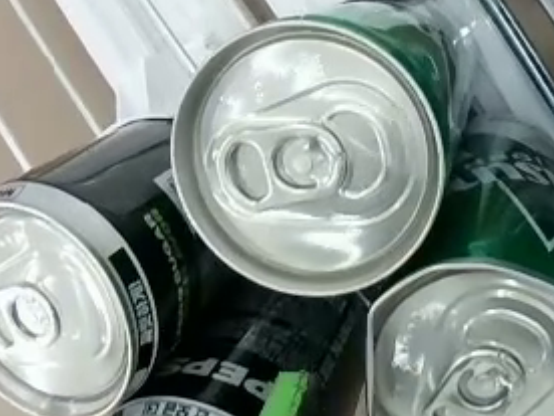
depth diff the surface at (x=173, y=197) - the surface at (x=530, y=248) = 4 cm
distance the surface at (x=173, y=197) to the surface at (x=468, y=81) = 12 cm
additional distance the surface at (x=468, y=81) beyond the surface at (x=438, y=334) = 11 cm
